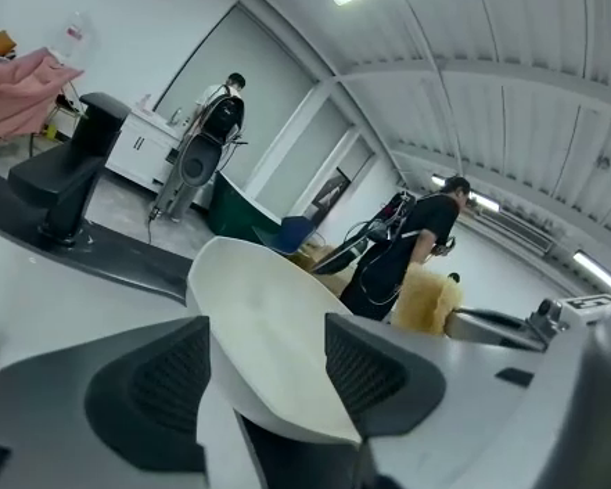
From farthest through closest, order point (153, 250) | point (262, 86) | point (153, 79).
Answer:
point (262, 86) → point (153, 79) → point (153, 250)

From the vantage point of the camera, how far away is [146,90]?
4.898 ft

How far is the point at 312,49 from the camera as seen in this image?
212.8 cm

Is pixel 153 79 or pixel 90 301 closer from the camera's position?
pixel 90 301

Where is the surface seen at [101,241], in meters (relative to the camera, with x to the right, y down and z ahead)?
(-0.288, 0.006, 0.215)

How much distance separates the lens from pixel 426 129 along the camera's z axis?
2653 millimetres

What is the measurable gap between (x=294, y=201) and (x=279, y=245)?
143.8 cm

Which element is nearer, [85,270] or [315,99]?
[85,270]

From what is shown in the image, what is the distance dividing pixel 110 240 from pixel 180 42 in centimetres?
270.3

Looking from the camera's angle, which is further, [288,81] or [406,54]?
[288,81]

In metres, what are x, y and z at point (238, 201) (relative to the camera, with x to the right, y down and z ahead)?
(-0.724, -0.468, 2.168)

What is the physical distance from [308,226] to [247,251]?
1.915 metres

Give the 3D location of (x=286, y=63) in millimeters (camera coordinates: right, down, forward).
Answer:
(-171, -2451, 2209)

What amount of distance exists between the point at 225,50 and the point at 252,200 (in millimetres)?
2044

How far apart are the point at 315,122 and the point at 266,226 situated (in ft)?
6.050

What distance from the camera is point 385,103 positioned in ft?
8.717

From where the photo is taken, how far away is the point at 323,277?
8.832 feet

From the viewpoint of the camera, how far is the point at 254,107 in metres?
2.346

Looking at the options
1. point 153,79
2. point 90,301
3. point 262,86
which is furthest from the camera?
point 262,86

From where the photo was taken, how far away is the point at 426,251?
117.0 centimetres

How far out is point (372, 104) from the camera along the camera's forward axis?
284.5 cm

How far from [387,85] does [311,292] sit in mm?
3062

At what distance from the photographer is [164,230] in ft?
5.395
